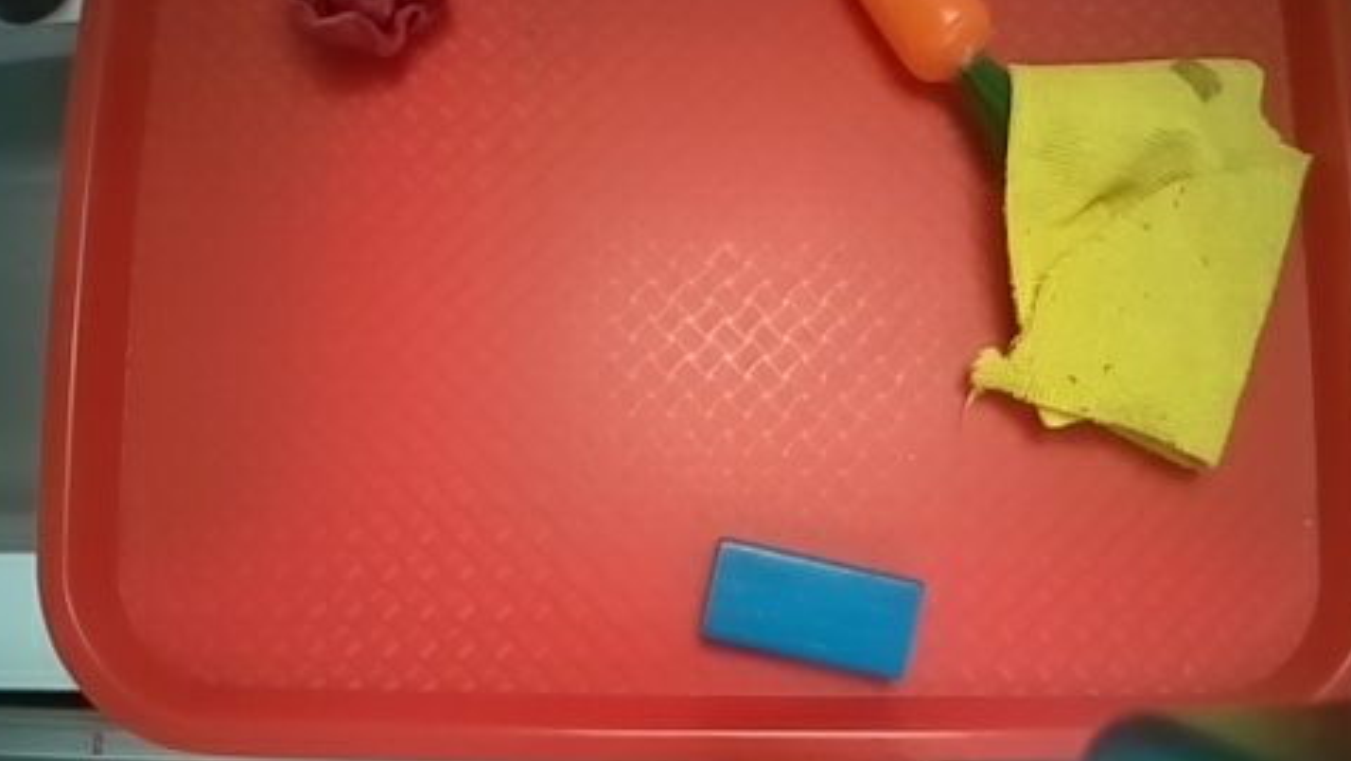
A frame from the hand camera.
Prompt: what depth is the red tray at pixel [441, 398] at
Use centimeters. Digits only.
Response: 28.6

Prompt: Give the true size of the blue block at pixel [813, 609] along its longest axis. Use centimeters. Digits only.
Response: 6.2

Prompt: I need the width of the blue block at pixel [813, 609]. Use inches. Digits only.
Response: 1.2

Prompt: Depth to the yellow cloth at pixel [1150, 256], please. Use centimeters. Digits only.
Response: 28.0

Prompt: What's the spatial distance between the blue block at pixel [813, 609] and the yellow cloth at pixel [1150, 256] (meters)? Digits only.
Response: 0.148

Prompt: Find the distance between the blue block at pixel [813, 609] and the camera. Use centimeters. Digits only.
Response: 27.8

